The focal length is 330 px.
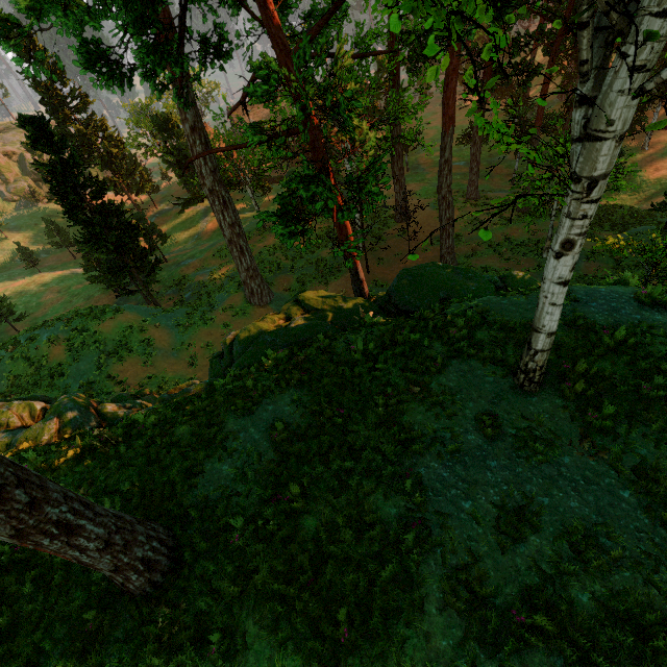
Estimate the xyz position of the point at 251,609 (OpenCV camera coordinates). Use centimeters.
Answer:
(-131, 440, 532)

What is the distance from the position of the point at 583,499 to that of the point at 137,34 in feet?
50.6

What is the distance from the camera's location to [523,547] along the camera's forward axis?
5301 millimetres

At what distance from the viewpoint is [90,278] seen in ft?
111

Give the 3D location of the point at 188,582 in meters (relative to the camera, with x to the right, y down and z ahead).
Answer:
(-2.53, 4.32, 5.80)

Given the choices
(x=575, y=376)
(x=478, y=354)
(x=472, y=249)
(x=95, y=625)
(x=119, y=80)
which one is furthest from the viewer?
(x=472, y=249)

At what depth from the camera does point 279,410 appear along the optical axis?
26.1 feet

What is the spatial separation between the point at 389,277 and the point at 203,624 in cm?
2311

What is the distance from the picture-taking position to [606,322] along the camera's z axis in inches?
316

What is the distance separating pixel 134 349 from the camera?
21125 mm

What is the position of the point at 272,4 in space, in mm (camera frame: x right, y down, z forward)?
(-1650, -8897, 9023)

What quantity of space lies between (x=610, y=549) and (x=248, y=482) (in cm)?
624

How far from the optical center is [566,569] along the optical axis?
5020 mm

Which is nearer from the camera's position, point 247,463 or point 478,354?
point 247,463

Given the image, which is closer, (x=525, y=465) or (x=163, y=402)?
(x=525, y=465)

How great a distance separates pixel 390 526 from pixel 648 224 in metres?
29.3

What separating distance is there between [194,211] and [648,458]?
191 feet

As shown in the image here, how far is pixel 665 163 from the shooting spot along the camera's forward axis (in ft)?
105

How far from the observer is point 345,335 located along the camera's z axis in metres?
9.45

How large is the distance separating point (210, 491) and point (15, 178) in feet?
265

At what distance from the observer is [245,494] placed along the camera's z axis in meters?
6.66

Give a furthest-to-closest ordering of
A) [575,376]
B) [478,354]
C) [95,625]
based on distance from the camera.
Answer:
[478,354] > [575,376] > [95,625]

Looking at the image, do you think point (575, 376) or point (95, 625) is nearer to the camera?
point (95, 625)
